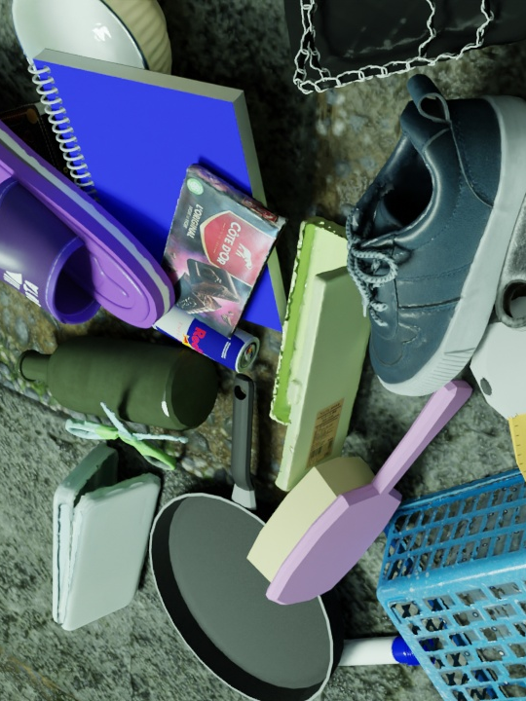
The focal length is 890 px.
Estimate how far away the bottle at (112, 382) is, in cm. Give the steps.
Opposite edges: (19, 359), (216, 397)
Real size: about 18.0 cm
Apparent size = sqrt((216 - 19)^2 + (397 - 359)^2) = 201 px
Depth = focal length * real size / apparent size = 890 * 18.0 / 201 = 79.7 cm
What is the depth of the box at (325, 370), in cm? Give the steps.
Opposite edges: (332, 221), (287, 490)
Real size: about 20.3 cm
Apparent size = sqrt((332 - 287)^2 + (490 - 221)^2) = 273 px
Depth = focal length * real size / apparent size = 890 * 20.3 / 273 = 66.2 cm
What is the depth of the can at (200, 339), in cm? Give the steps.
Opposite edges: (163, 315), (255, 361)
Real size: about 8.5 cm
Apparent size = sqrt((255 - 163)^2 + (361 - 315)^2) = 103 px
Depth = focal length * real size / apparent size = 890 * 8.5 / 103 = 73.4 cm
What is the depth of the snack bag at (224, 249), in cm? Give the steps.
Opposite edges: (238, 189), (183, 310)
Real size: about 9.7 cm
Apparent size = sqrt((238 - 183)^2 + (310 - 189)^2) = 133 px
Depth = focal length * real size / apparent size = 890 * 9.7 / 133 = 64.9 cm
